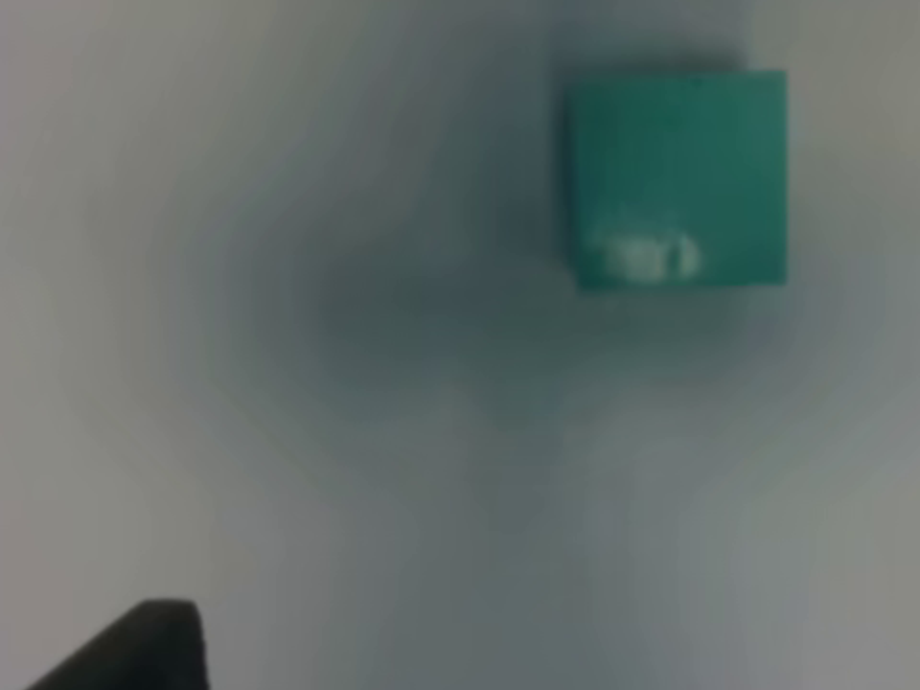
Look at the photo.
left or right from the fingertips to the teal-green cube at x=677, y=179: Right.
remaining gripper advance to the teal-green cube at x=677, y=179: 4.5 inches.
